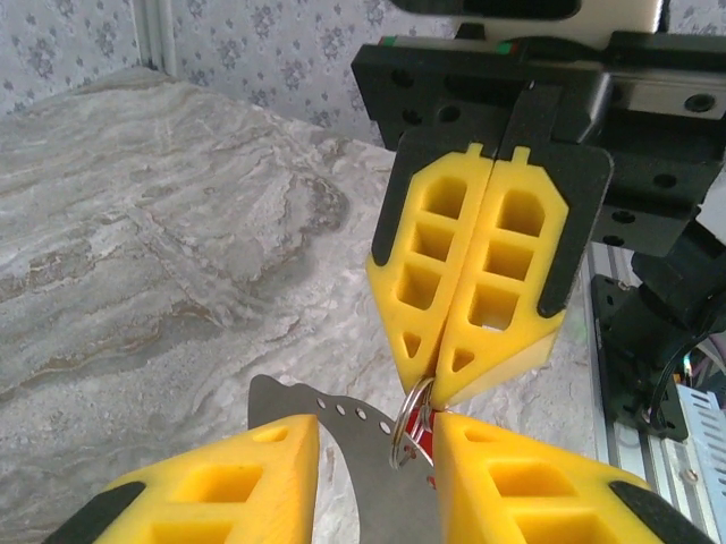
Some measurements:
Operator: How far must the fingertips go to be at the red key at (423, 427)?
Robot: Around 2.6 cm
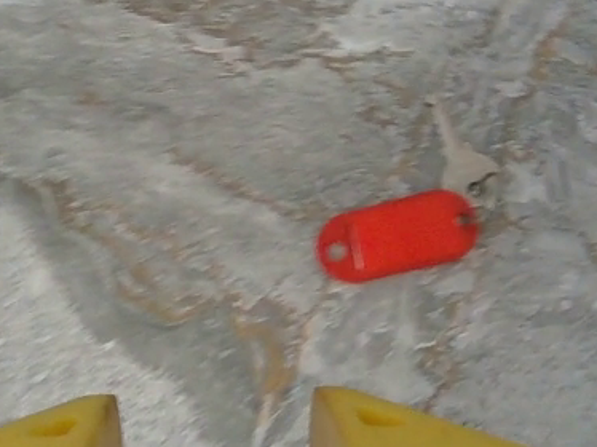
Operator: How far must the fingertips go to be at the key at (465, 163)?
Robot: Around 13.4 cm
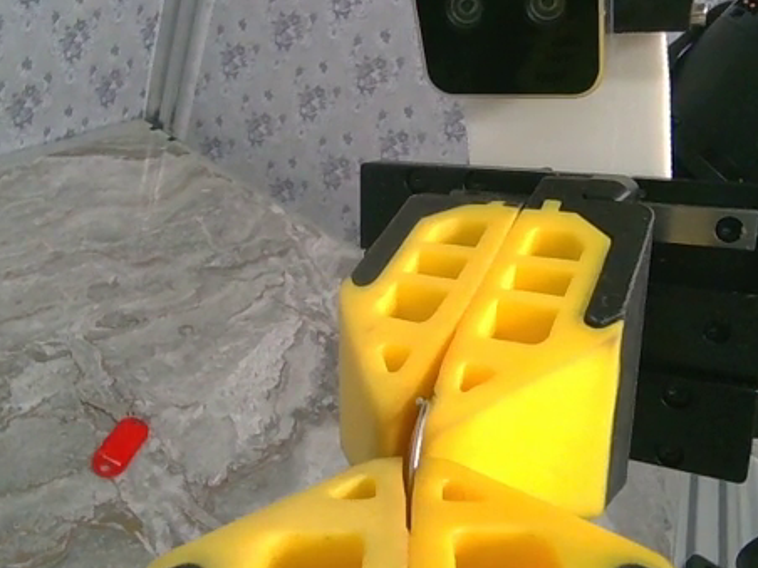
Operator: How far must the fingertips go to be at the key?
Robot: Around 40.1 cm
